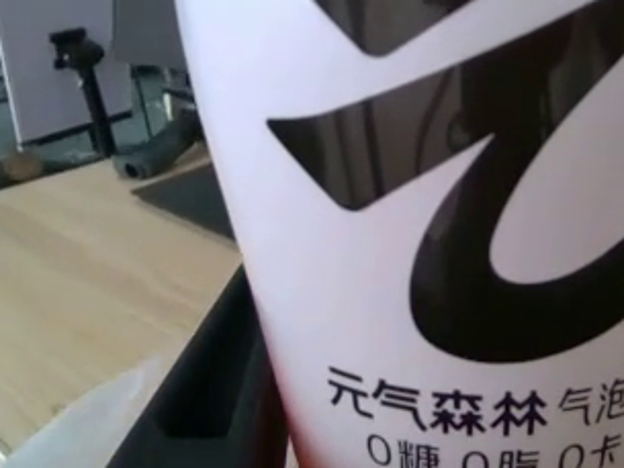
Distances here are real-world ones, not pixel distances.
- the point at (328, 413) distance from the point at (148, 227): 20 inches
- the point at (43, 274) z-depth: 20 inches
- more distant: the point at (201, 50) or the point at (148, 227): the point at (148, 227)
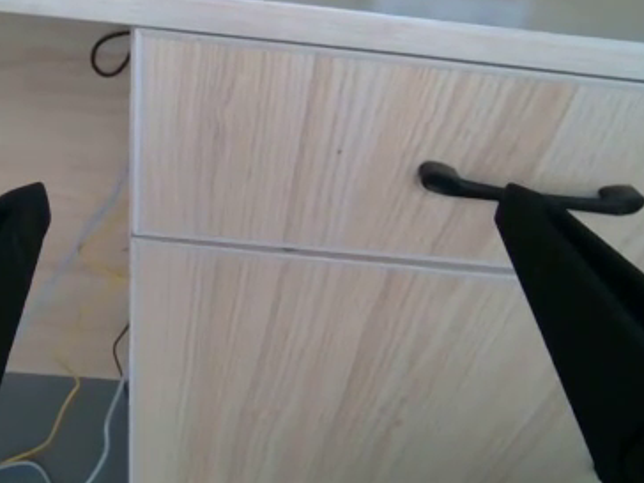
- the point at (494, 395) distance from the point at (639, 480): 17 inches
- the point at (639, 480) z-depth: 4 inches
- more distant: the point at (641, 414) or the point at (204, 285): the point at (204, 285)
